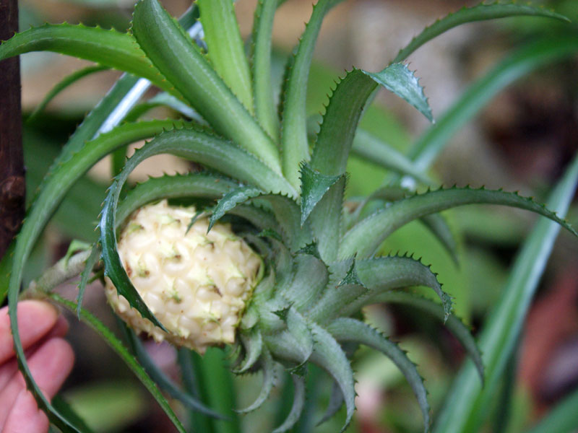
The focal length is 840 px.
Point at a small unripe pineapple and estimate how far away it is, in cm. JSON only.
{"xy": [185, 276], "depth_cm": 27.3}
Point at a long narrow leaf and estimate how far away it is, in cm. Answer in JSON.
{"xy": [63, 86], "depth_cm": 33.4}
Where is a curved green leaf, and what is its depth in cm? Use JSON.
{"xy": [173, 190], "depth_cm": 28.5}
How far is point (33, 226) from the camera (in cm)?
27.0
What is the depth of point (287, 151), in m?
0.29
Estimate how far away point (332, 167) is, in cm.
28.7
